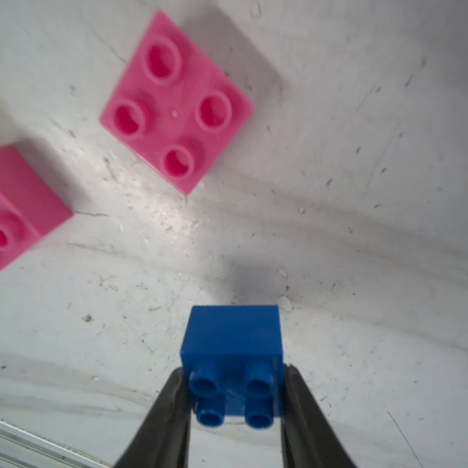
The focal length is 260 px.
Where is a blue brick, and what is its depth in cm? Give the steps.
Position in the image: (233, 350)
Opposite edges: (183, 367), (283, 366)
Size in pixels = √((283 - 183)² + (367 - 366)²) = 100 px
True size ≈ 3.1 cm
Depth = focal length · true size / size in pixels = 260 · 3.1 / 100 = 8.1 cm
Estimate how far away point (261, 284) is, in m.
0.115
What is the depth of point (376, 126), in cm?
8.7
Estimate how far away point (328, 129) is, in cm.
8.8
